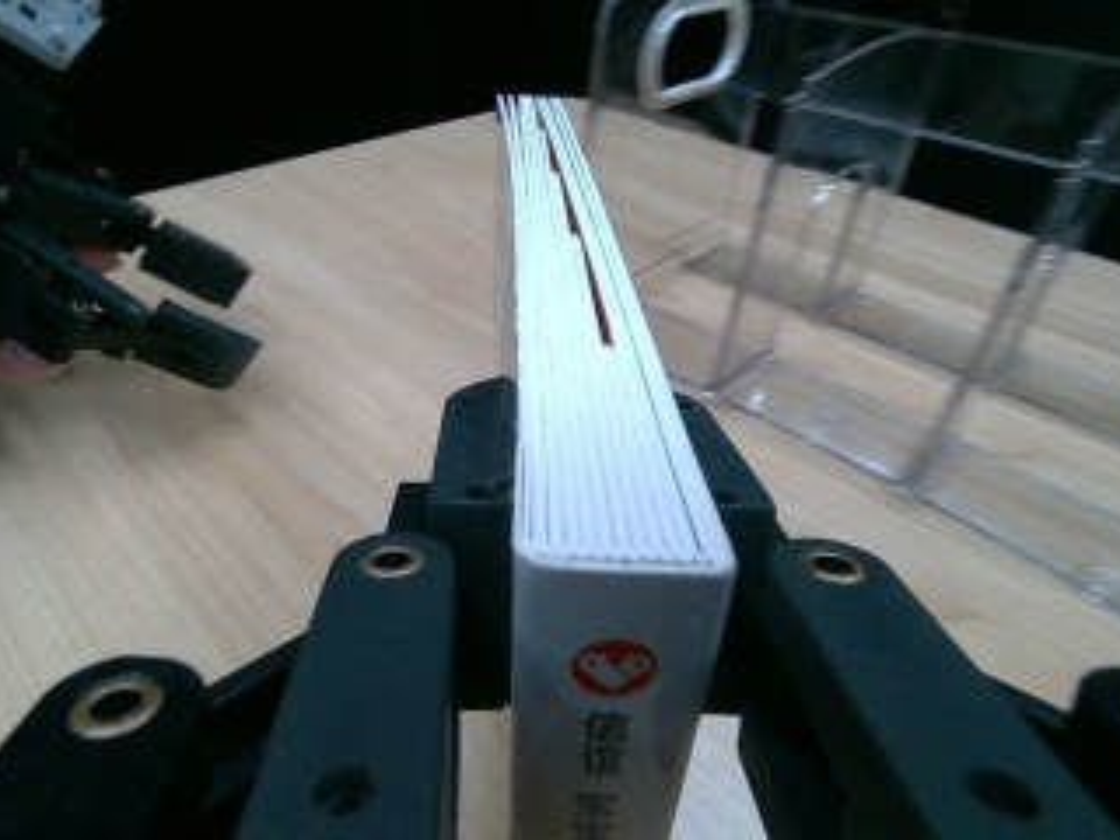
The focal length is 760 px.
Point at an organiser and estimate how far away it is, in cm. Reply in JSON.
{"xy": [974, 278], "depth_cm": 41.4}
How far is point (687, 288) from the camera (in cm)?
39.2
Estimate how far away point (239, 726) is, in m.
0.067
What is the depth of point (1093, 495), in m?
0.275
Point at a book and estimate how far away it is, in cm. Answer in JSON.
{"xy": [589, 369], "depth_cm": 9.5}
